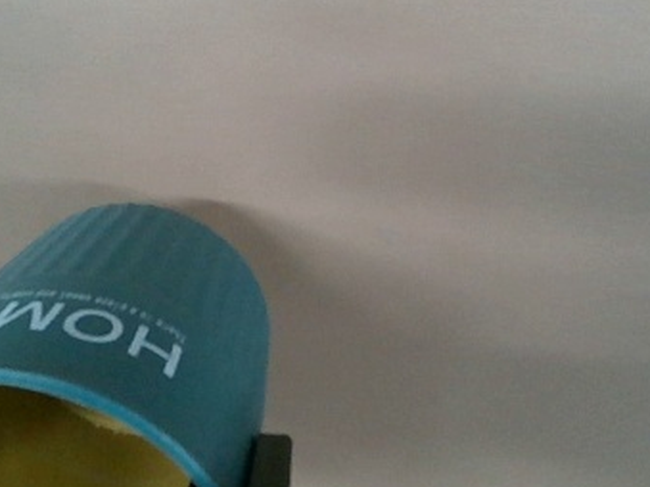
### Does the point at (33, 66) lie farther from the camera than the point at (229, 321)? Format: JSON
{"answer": true}

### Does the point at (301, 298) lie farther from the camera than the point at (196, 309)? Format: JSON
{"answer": true}

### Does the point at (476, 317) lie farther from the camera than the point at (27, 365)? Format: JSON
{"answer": true}

